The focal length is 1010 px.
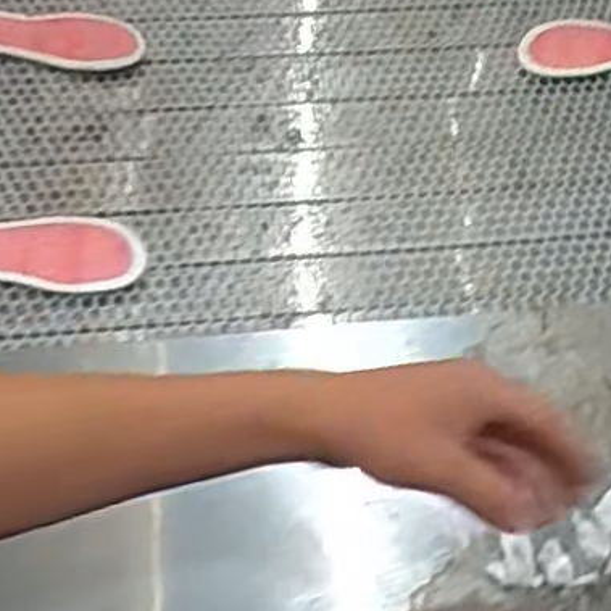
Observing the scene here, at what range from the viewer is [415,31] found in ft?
3.639

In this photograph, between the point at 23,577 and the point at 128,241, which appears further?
the point at 128,241

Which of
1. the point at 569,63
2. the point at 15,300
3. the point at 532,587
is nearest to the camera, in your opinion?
the point at 532,587

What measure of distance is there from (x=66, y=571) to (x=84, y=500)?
0.336 meters

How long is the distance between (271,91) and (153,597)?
1.770 ft

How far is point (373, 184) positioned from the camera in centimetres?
102.2

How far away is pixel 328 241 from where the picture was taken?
39.63 inches

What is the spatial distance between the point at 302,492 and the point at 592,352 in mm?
276

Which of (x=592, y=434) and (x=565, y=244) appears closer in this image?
(x=592, y=434)

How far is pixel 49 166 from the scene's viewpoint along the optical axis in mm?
1045

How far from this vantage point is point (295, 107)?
1.075 meters

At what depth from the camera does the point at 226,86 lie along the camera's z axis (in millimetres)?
1090

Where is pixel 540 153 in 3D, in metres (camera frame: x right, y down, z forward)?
(0.245, -0.157, 1.023)

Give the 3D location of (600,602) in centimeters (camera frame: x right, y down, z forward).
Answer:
(21.9, 21.9, 75.5)

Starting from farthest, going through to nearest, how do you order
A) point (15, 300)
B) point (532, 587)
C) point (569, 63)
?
point (569, 63), point (15, 300), point (532, 587)

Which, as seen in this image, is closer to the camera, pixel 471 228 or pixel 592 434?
pixel 592 434

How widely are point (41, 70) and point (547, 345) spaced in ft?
1.988

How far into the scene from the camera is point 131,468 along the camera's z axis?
1.606 feet

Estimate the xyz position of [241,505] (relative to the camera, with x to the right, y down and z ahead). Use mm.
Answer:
(-48, 153, 817)

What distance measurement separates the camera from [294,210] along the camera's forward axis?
1022 mm

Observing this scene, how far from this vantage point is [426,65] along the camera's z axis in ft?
3.558

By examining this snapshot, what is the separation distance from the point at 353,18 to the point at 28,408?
0.777m

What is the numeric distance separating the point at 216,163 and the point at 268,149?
55mm
